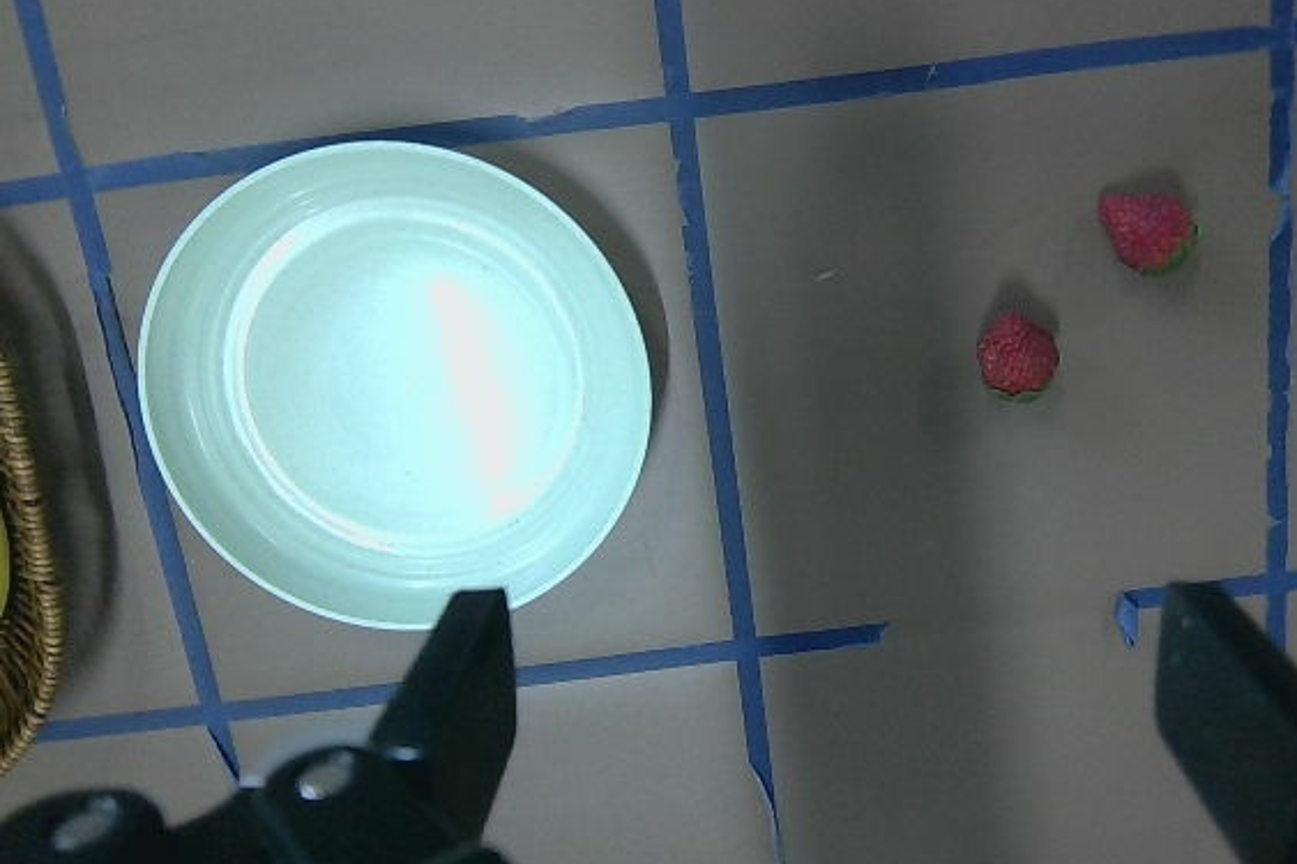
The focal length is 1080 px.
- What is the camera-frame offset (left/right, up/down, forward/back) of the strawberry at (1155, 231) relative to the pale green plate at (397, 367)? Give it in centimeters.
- 29.8 centimeters to the right, 5.2 centimeters up, 2.4 centimeters back
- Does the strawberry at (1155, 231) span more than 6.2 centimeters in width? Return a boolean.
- false
